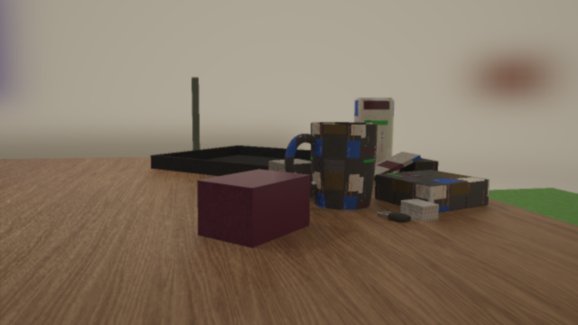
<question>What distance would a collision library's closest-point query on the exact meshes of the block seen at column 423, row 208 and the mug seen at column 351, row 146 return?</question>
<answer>Approximately 4.0 centimeters</answer>
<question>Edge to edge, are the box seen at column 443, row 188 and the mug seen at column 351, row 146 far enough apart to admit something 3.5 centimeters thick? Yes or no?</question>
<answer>No</answer>
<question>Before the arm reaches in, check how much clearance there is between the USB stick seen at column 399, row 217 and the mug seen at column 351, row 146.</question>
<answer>Approximately 3.6 centimeters</answer>
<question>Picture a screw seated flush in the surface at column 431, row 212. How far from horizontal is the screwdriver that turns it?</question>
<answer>Approximately 0°</answer>
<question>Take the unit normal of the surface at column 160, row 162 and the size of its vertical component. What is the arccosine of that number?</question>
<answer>Approximately 90°</answer>
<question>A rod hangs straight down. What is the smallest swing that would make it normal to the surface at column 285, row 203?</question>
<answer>Approximately 90°</answer>
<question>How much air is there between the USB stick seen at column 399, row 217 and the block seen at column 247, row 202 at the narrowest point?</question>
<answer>Approximately 7.3 centimeters</answer>
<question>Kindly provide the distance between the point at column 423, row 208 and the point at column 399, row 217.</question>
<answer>Approximately 2.6 centimeters</answer>
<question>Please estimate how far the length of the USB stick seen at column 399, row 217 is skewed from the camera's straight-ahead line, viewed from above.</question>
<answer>Approximately 45°</answer>
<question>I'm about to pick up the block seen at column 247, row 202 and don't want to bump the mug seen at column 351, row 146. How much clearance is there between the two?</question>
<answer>Approximately 4.2 centimeters</answer>
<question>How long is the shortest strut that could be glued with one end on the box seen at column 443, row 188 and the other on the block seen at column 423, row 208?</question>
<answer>Approximately 0.7 centimeters</answer>
